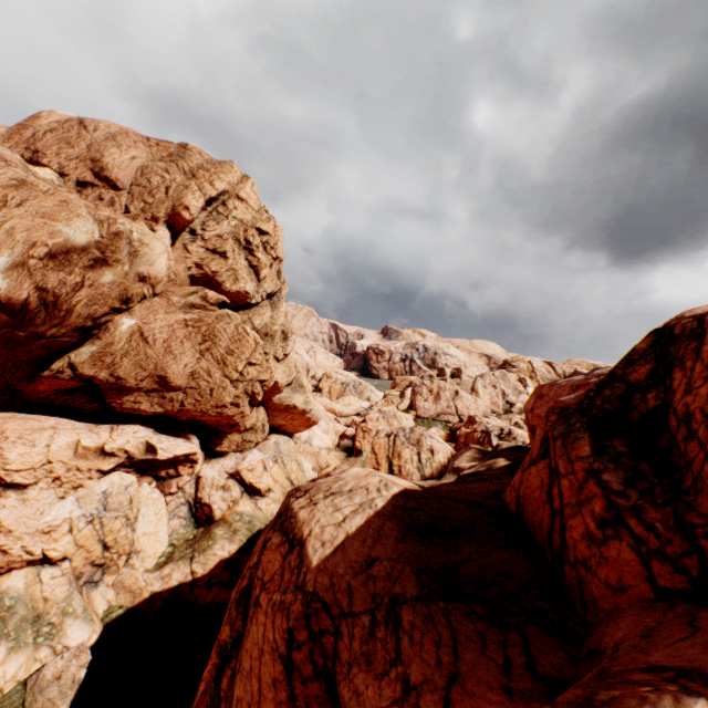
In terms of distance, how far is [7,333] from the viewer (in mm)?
17500

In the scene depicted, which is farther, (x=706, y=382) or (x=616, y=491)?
(x=616, y=491)

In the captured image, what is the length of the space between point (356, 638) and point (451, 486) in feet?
36.2

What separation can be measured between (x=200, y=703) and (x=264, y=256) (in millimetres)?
29587

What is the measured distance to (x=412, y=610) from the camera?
8680 millimetres

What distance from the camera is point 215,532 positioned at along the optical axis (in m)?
27.2

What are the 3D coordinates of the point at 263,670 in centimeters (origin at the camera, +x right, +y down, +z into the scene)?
(-263, 926, 1034)

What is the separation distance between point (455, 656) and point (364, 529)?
14.7 ft

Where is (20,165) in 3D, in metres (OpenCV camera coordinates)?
(-17.24, -9.75, 18.30)

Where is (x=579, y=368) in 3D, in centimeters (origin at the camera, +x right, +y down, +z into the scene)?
(4245, 282, 6675)

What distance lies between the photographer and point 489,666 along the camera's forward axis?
7.14 m

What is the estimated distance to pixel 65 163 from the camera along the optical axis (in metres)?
25.8

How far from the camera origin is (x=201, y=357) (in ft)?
85.6

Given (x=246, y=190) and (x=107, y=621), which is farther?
(x=246, y=190)

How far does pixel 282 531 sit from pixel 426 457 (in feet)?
97.7

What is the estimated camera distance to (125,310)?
24031 millimetres

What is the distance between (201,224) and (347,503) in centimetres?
2655

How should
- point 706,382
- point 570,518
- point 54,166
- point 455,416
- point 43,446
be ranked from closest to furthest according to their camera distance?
point 706,382
point 570,518
point 43,446
point 54,166
point 455,416

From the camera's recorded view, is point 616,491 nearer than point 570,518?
Yes

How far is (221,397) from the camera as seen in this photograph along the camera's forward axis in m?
26.7

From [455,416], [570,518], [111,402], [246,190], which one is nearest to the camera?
[570,518]

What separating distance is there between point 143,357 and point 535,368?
65607mm

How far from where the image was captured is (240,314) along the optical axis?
3291 centimetres
